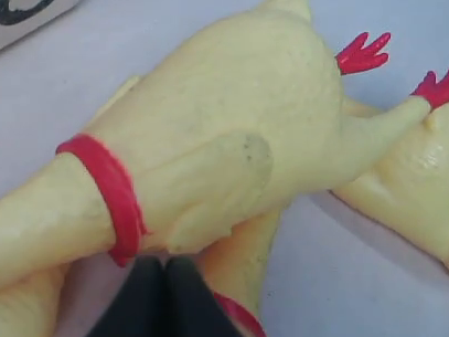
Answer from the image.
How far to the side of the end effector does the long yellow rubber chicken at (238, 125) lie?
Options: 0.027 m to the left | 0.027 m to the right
0.027 m to the right
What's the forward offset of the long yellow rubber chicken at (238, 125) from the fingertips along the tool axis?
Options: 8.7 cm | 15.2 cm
8.7 cm
